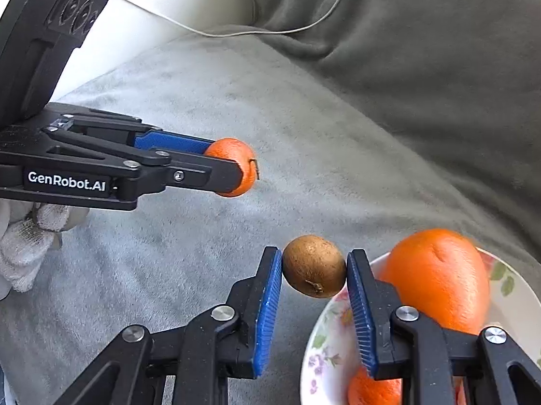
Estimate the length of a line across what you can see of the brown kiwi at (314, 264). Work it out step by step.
True span ≈ 2.7 cm
Endpoints: (314, 235), (314, 297)
Apparent span = 297 - 235 = 62 px
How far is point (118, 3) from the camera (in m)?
0.280
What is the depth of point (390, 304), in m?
0.086
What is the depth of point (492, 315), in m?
0.170
